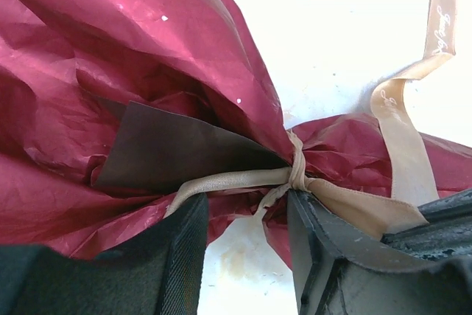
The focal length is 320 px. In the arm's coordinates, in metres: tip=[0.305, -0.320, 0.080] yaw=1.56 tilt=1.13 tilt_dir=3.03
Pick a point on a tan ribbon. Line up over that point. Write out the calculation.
Tan ribbon: pixel (379, 215)
Where the gripper would land: (251, 194)
Error right in the picture ≈ 0.034 m
Error up in the picture ≈ -0.012 m
Picture right, in the arm's axes = (cos(yaw), sin(yaw)) = (cos(1.56), sin(1.56)) = (0.011, 1.000)
Picture up, in the arm's axes = (-sin(yaw), cos(yaw)) = (-1.000, 0.011)
Move = error right · picture right + error up · picture up = 0.034 · (0.011, 1.000) + (-0.012) · (-1.000, 0.011) = (0.012, 0.034) m
Goal = tip + move = (0.305, -0.320) + (0.012, 0.034) = (0.317, -0.286) m
Distance to move = √(0.012² + 0.034²) = 0.036 m
Lined up to begin with (within 0.02 m)? 0.036 ≥ 0.02, so no
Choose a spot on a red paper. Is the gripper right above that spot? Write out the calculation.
Red paper: pixel (47, 42)
Where the gripper would land: (251, 194)
Error right in the picture ≈ -0.093 m
Error up in the picture ≈ 0.061 m
Picture right, in the arm's axes = (cos(yaw), sin(yaw)) = (cos(1.56), sin(1.56)) = (0.011, 1.000)
Picture up, in the arm's axes = (-sin(yaw), cos(yaw)) = (-1.000, 0.011)
Move = error right · picture right + error up · picture up = -0.093 · (0.011, 1.000) + 0.061 · (-1.000, 0.011) = (-0.062, -0.092) m
Goal = tip + move = (0.305, -0.320) + (-0.062, -0.092) = (0.243, -0.412) m
Distance to move = √((-0.062)² + (-0.092)²) = 0.111 m
Lined up (within 0.02 m)? 0.111 ≥ 0.02, so no
